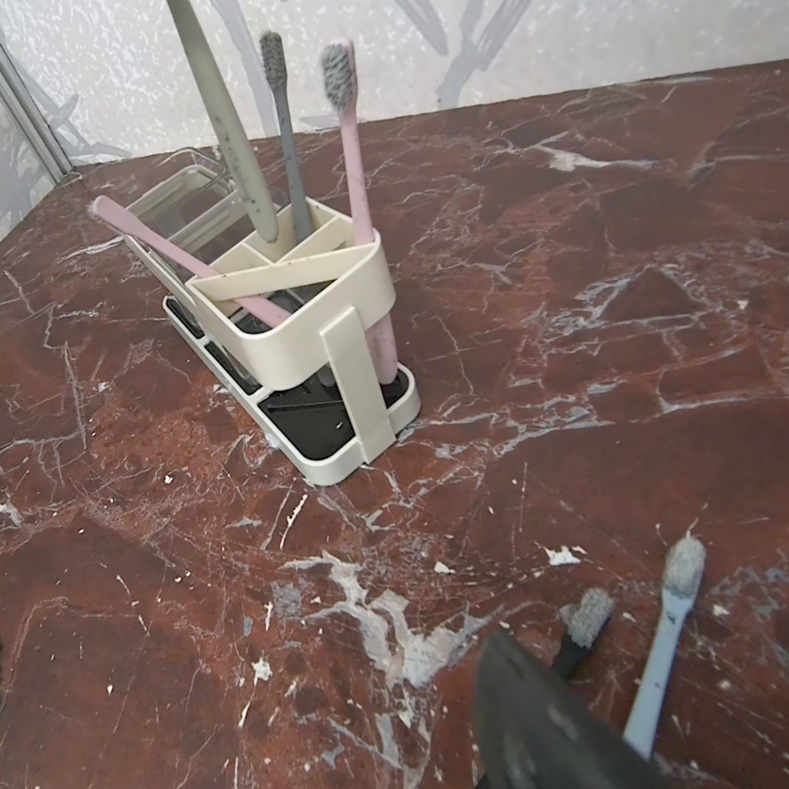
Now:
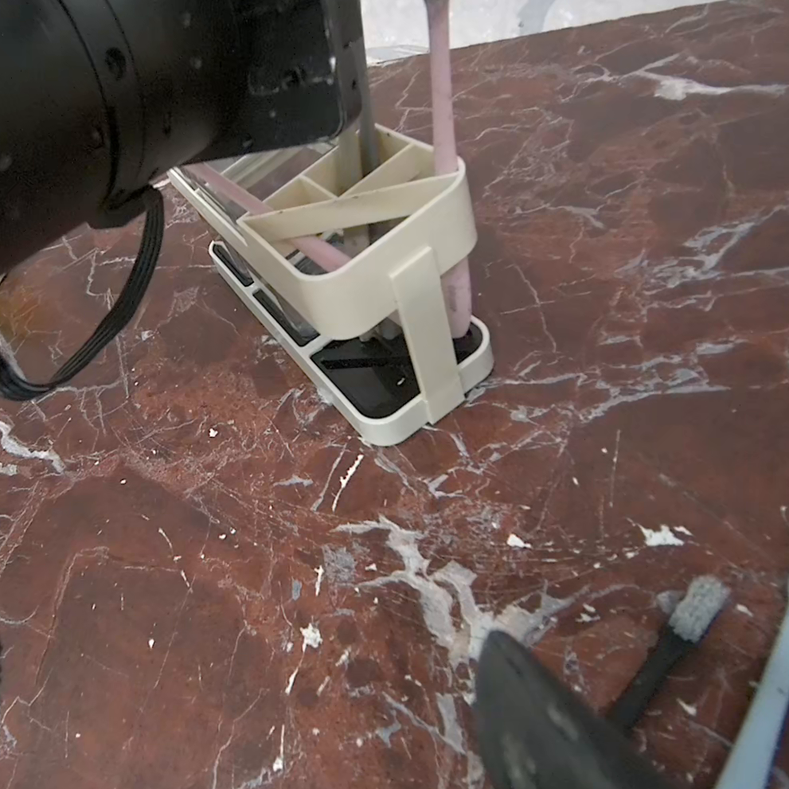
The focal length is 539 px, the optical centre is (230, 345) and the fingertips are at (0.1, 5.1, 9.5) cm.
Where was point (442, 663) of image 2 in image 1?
[380, 685]
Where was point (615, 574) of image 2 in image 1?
[525, 593]
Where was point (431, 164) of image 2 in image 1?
[352, 235]
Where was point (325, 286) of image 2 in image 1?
[262, 343]
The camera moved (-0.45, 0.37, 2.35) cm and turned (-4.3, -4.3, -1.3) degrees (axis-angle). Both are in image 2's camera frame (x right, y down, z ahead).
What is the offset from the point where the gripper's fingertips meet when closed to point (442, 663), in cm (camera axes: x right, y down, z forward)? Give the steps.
In image 1: (380, 685)
Lens distortion: small
With the camera's turn undone = (380, 685) rotated by (4.3, 4.3, 1.3) degrees = (410, 641)
Disparity in x = 410 − 442 = -32 px
Pixels from centre = 410 − 230 = 180 px
Depth = (focal length × move right − pixels from centre × move ahead) ÷ disparity = (539 × (-0.45) − 180 × 2.35) ÷ (-32) = (-242.55 − 423) ÷ (-32) = -665.55 ÷ (-32) = 20.8 cm
Right of the camera ≈ 8.2 cm
Down from the camera ≈ 11.5 cm
From the fingertips = (right, down, depth) − fingertips = (8.2, 11.5, 20.8) − (0.1, 5.1, 9.5) = (8.1, 6.4, 11.3) cm
Between the fingers? no
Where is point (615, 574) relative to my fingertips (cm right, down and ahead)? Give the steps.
In image 1: (525, 593)
Lens distortion: small
With the camera's turn undone = (525, 593) rotated by (4.3, 4.3, 1.3) degrees = (564, 562)
Disparity in x = 564 − 615 = -51 px
Pixels from centre = 564 − 230 = 334 px
Depth = (focal length × move right − pixels from centre × move ahead) ÷ disparity = (539 × (-0.45) − 334 × 2.35) ÷ (-51) = (-242.55 − 784.9) ÷ (-51) = -1027.45 ÷ (-51) = 20.1 cm
Right of the camera ≈ 14.4 cm
Down from the camera ≈ 8.0 cm
From the fingertips = (right, down, depth) − fingertips = (14.4, 8.0, 20.1) − (0.1, 5.1, 9.5) = (14.3, 2.9, 10.6) cm
Between the fingers? no
